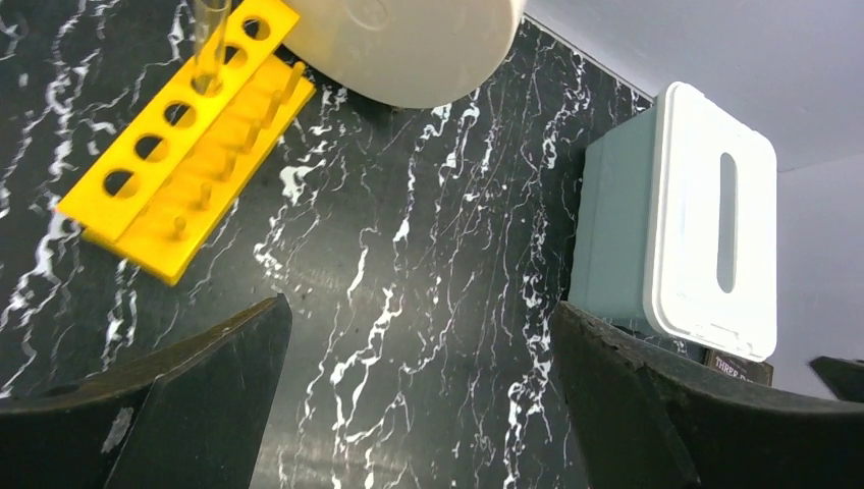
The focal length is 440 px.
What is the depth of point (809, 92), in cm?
67.6
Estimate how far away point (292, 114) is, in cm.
43.2
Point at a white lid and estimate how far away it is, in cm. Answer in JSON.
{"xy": [721, 318], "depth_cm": 46.8}
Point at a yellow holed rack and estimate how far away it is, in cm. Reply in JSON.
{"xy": [166, 234], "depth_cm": 36.5}
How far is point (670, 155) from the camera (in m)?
0.469
